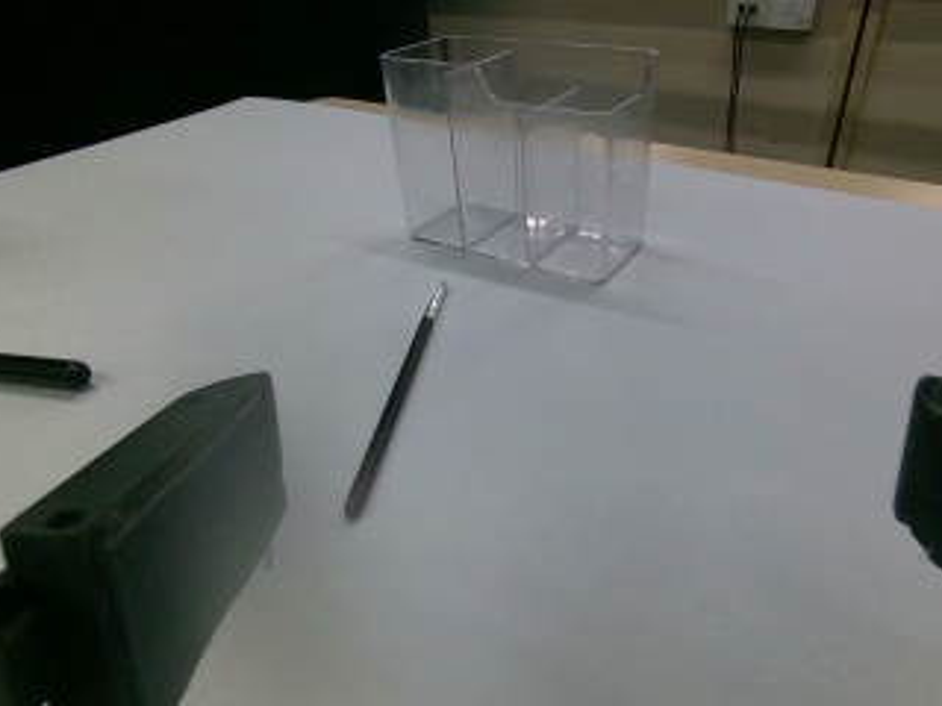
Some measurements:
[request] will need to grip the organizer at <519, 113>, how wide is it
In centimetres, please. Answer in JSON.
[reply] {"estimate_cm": 13.3}
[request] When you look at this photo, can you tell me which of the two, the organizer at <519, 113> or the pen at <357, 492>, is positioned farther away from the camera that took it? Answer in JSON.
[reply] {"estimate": "organizer"}
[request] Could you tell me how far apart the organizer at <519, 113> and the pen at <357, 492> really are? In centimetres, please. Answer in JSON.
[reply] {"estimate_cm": 18.1}
